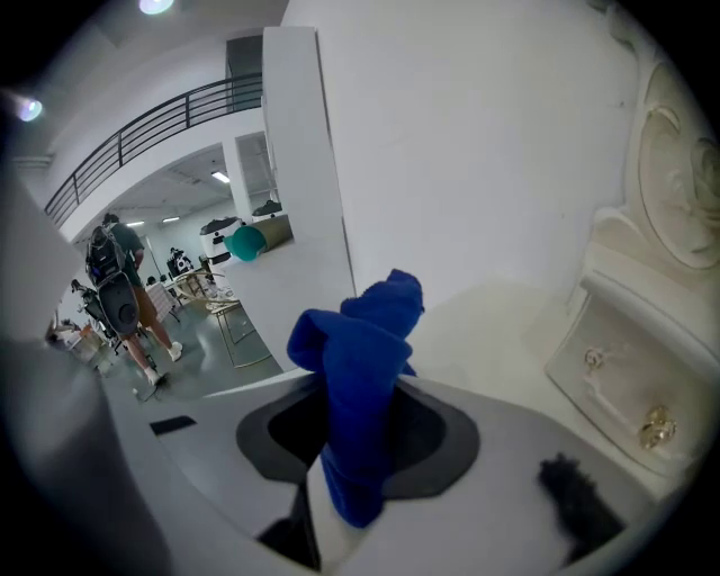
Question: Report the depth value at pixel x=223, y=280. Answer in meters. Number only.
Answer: 1.838

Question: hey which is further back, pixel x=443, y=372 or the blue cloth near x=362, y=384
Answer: pixel x=443, y=372

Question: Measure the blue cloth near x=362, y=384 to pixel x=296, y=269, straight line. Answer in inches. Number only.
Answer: 31.2

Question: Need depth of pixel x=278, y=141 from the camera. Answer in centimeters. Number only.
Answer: 52.0

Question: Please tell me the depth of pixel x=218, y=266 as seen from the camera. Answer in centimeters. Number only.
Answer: 173.7

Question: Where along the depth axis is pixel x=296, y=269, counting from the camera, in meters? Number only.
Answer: 0.785

